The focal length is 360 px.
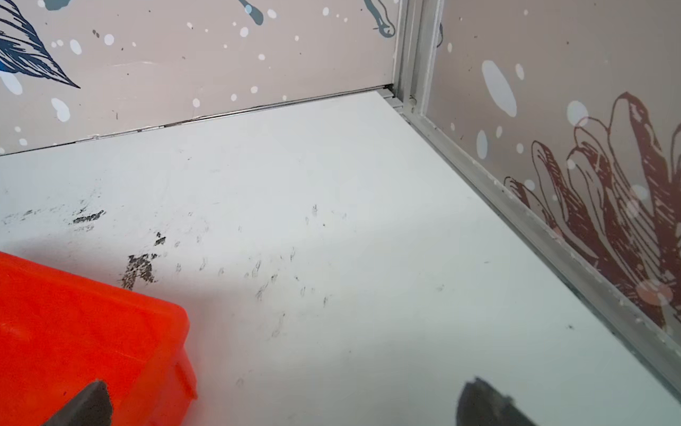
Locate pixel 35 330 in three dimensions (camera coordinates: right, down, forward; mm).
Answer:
(-194, 71, 204)

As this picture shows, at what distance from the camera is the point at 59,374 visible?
189mm

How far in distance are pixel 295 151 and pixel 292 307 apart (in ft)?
0.584

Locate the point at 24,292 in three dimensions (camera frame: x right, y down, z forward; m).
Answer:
(-0.185, 0.044, 0.185)

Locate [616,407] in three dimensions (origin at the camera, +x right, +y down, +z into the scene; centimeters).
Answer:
(13.4, 9.0, 20.5)

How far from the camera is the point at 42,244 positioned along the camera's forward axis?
0.261 meters

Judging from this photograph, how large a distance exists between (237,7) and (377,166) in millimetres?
249

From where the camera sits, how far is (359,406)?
7.65 inches

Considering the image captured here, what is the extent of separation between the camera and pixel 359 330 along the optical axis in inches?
8.84

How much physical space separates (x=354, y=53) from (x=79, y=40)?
33.7 centimetres

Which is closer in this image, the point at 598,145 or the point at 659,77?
the point at 659,77

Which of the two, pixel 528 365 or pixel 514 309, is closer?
pixel 528 365

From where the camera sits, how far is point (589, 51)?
28.6 centimetres

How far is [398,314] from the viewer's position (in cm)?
23.4

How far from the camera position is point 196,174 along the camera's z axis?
0.335 m

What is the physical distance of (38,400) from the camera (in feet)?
0.585

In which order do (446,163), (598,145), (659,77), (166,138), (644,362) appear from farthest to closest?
(166,138) > (446,163) > (598,145) > (659,77) > (644,362)

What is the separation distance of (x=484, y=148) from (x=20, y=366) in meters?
0.445

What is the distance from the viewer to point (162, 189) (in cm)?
31.8

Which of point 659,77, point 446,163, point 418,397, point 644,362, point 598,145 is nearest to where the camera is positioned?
point 418,397

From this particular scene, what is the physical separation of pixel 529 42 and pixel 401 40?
0.184 m

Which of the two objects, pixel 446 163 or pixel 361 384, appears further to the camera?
pixel 446 163

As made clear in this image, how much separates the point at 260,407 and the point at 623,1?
32.7cm
